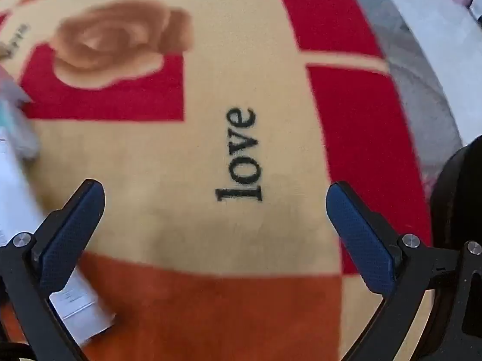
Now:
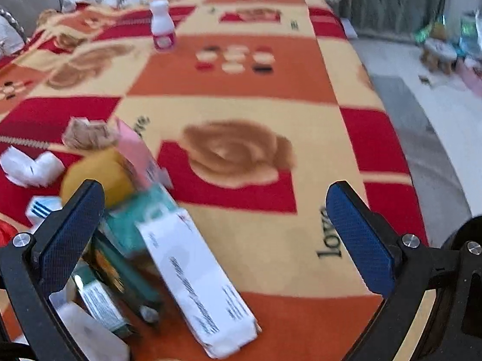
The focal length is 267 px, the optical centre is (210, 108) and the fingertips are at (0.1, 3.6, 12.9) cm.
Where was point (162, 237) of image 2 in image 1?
out of view
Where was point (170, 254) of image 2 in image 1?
out of view
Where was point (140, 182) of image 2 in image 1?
out of view
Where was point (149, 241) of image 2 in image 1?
out of view
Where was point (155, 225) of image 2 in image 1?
out of view
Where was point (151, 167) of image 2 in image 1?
out of view
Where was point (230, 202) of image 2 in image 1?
[90, 109]
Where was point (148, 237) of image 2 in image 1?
out of view
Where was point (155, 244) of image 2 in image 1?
out of view
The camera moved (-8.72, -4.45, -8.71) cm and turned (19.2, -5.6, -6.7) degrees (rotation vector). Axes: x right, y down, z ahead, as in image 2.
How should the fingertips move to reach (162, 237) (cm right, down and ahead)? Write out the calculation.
Same point in image 1: out of view, so can't triangulate
Estimated depth ≈ 18.6 cm
Right of the camera ≈ -3.7 cm
Down from the camera ≈ 9.9 cm
From the fingertips = (right, down, depth) - fingertips = (-3.7, 9.9, 18.6) - (0.1, 3.6, 12.9) = (-3.8, 6.3, 5.7) cm
Between the fingers? no
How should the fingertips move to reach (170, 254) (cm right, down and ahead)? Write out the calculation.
Same point in image 1: out of view, so can't triangulate
Estimated depth ≈ 17.7 cm
Right of the camera ≈ -3.0 cm
Down from the camera ≈ 11.0 cm
From the fingertips = (right, down, depth) - fingertips = (-3.0, 11.0, 17.7) - (0.1, 3.6, 12.9) = (-3.1, 7.4, 4.8) cm
Between the fingers? no
